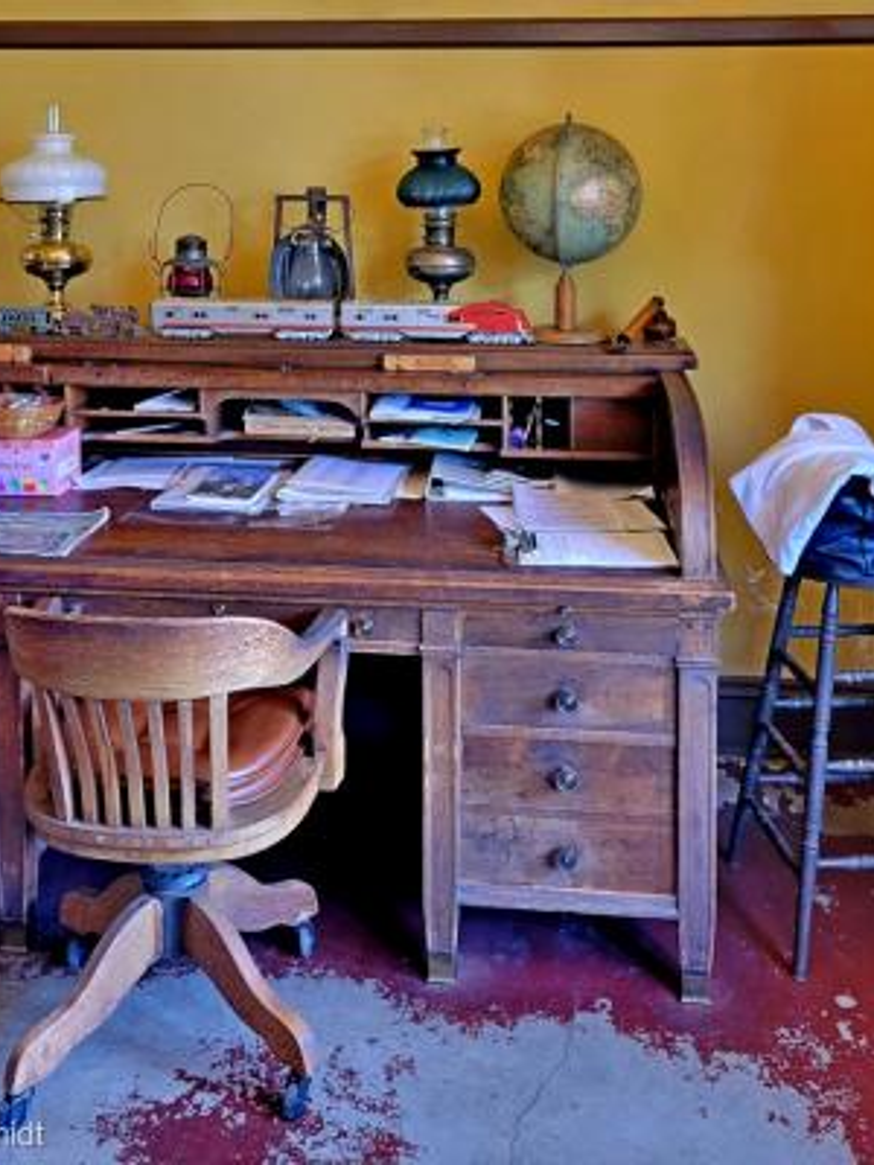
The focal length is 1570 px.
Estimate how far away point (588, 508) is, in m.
2.673
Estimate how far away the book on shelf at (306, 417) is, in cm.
292.8
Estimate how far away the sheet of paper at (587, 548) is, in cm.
246.7
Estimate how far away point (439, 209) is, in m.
3.074
